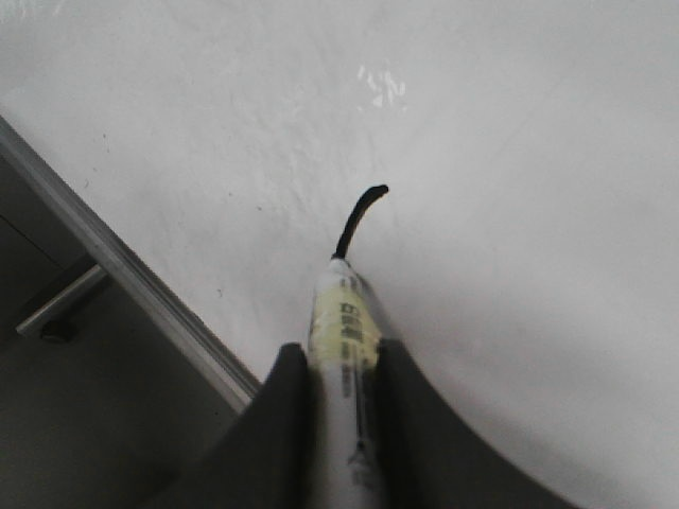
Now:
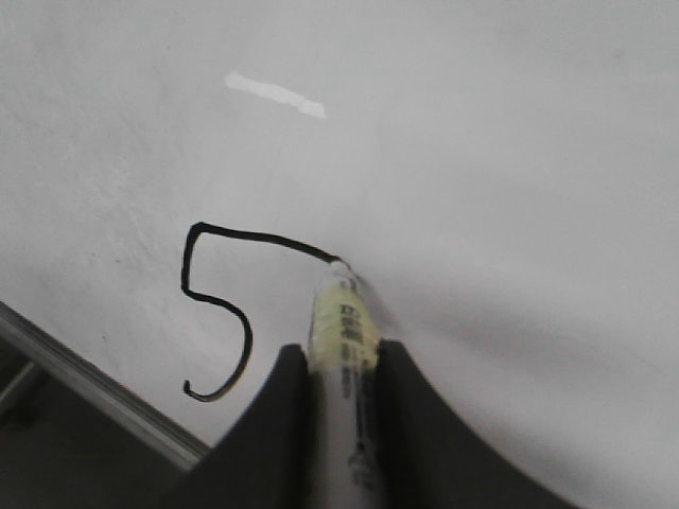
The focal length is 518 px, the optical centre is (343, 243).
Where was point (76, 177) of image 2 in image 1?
[232, 100]
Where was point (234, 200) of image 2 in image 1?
[442, 167]
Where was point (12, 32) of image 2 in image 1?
out of view
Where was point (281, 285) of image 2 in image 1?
[477, 286]
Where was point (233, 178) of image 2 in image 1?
[450, 139]
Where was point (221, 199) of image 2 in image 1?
[422, 162]
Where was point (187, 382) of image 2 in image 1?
hidden
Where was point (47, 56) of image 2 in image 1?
out of view
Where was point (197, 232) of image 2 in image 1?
[376, 196]
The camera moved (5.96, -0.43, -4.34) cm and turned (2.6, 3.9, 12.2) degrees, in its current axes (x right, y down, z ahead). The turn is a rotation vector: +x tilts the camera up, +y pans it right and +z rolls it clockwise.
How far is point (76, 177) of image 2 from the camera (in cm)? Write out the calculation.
In image 1: (232, 100)
Lens distortion: small
Corrected for the turn = (232, 100) rotated by (-2.6, -3.9, -12.2) degrees = (170, 153)
Parallax in x = 170 - 76 = 94 px
Pixels from centre = 170 - 343 = -173 px
Depth = (focal length × move right - pixels from centre × move ahead) / parallax = (518 × 5.96 - (-173) × (-4.34)) / 94 = (3087.28 - 750.82) / 94 = 2336.46 / 94 = 24.9 cm
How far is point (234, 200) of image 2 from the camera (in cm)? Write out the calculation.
In image 1: (442, 167)
Lens distortion: small
Corrected for the turn = (442, 167) rotated by (-2.6, -3.9, -12.2) degrees = (390, 176)
Parallax in x = 390 - 234 = 156 px
Pixels from centre = 390 - 343 = 47 px
Depth = (focal length × move right - pixels from centre × move ahead) / parallax = (518 × 5.96 - 47 × (-4.34)) / 156 = (3087.28 - (-203.98)) / 156 = 3291.26 / 156 = 21.1 cm
